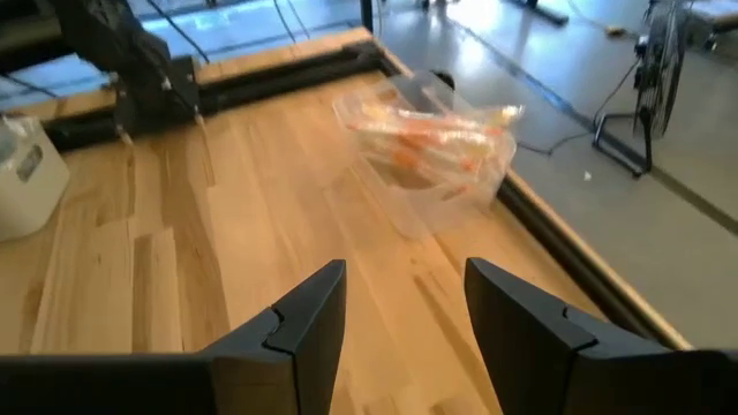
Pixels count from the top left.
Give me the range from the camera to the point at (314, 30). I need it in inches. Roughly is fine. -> 110 in
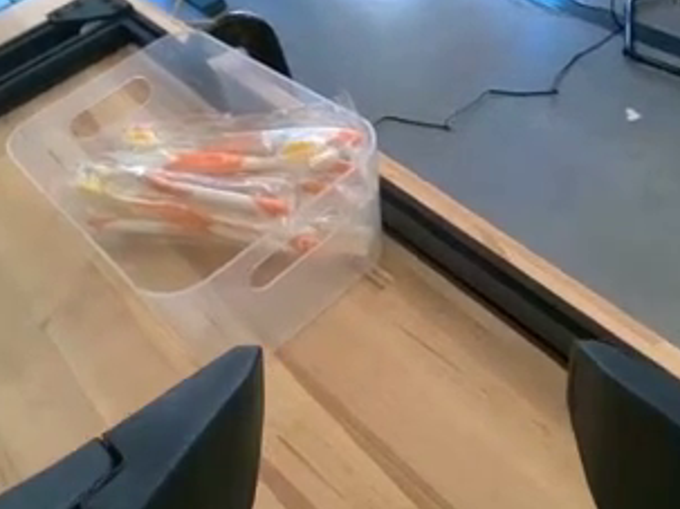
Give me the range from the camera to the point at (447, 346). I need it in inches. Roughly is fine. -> 14 in
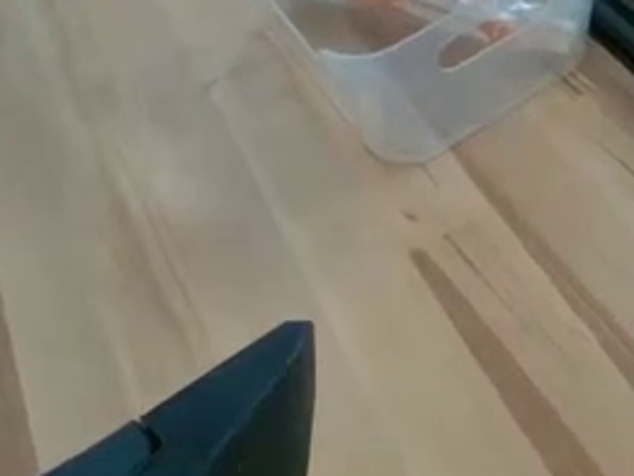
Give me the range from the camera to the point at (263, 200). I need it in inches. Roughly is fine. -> 15 in
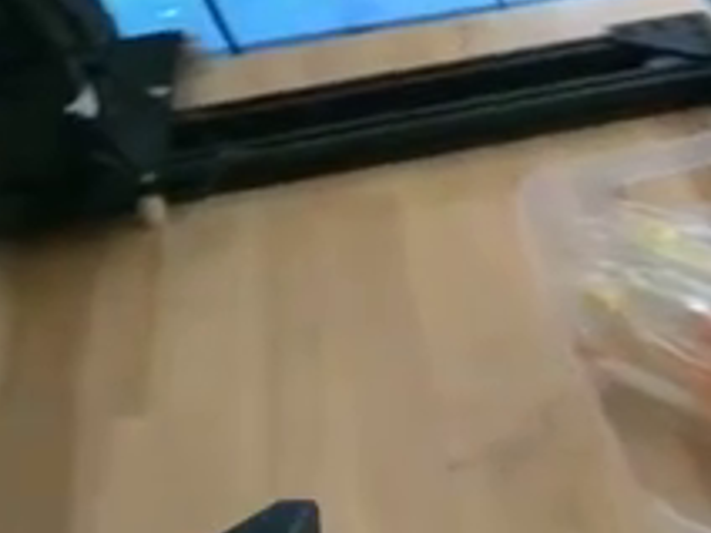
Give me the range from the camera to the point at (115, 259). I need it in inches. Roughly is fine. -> 22 in
